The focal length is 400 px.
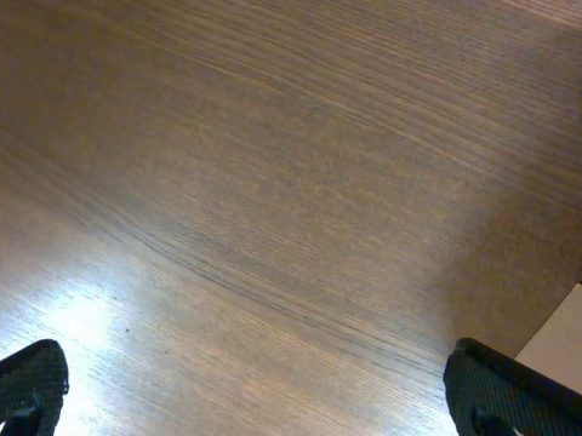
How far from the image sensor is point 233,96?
12.04 inches

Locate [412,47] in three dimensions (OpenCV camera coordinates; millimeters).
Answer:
(85, -119, 281)

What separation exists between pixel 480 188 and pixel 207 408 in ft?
0.967

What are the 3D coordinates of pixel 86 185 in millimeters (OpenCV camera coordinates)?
(-183, -29, 339)

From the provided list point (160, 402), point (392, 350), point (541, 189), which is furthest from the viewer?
point (160, 402)

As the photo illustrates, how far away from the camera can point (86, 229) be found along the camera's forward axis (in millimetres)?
345

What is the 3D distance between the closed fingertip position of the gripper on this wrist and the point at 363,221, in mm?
222

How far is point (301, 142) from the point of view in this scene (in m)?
0.303

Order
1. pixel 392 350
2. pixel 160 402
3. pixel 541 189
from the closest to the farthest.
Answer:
pixel 541 189
pixel 392 350
pixel 160 402

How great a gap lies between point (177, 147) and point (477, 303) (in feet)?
0.862

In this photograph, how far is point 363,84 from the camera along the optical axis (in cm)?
29.0

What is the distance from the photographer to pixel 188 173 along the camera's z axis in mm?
321

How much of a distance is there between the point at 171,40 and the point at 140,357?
28.1 centimetres

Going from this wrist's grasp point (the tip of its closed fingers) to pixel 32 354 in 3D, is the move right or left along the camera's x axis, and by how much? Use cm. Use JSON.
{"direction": "left", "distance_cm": 4.7}

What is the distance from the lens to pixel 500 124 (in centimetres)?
28.0

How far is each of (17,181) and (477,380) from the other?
1.320 ft

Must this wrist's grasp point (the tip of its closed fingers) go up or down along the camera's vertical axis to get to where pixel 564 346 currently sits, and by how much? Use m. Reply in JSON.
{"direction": "down", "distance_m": 0.060}

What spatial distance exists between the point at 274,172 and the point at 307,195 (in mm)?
31

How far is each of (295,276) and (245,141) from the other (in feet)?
0.380

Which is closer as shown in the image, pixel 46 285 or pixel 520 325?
pixel 520 325

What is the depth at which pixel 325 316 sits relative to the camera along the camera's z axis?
32.2 centimetres

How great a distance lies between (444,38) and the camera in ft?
0.910

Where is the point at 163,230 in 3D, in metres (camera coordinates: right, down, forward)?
(-0.111, 0.011, 0.333)

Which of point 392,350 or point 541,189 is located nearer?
point 541,189

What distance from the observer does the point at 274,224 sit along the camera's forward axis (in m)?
0.317

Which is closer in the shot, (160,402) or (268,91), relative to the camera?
(268,91)

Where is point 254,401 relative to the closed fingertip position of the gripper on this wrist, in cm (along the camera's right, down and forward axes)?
(-2.5, 12.8, 25.0)
